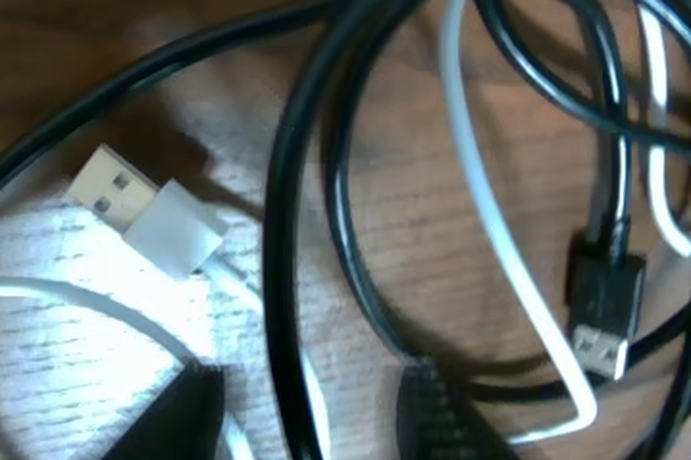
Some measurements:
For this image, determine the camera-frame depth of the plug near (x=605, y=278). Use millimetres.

~148 millimetres

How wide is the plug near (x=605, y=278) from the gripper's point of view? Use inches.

~0.6 inches

